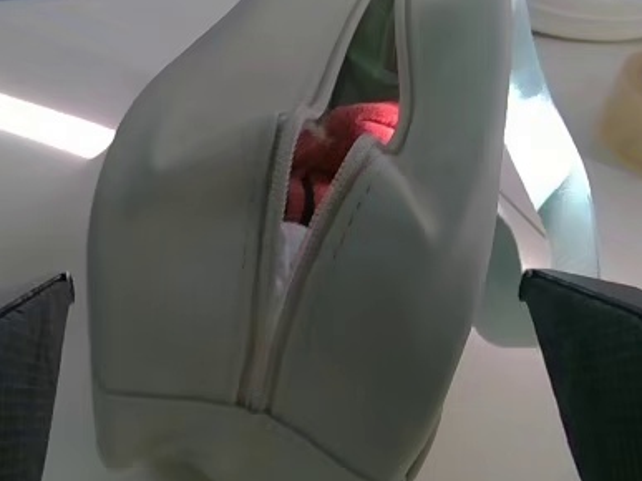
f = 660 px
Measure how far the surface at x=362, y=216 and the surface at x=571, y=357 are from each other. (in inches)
2.0 in
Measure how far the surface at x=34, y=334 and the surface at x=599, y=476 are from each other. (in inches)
2.9 in
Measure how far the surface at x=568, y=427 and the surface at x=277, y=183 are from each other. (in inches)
2.7 in
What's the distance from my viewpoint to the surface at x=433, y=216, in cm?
13.5 cm
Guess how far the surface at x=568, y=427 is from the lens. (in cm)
9.5 cm
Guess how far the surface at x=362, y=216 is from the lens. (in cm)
13.4 cm
